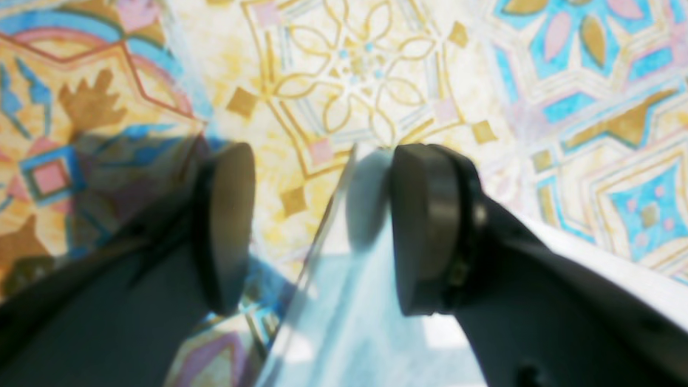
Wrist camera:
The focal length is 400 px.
What's the camera's distance to the patterned tabletop at pixel x=373, y=36?
[1] 109 millimeters
[2] 233 millimeters
=> [1] 109 millimeters
Tell me if point x=655, y=210 is nearer to the camera than 79 millimeters.
[1] Yes
[2] No
=> [2] No
Estimate the camera's range to point x=170, y=59.
[1] 488 millimeters
[2] 167 millimeters
[3] 98 millimeters
[4] 286 millimeters
=> [3] 98 millimeters
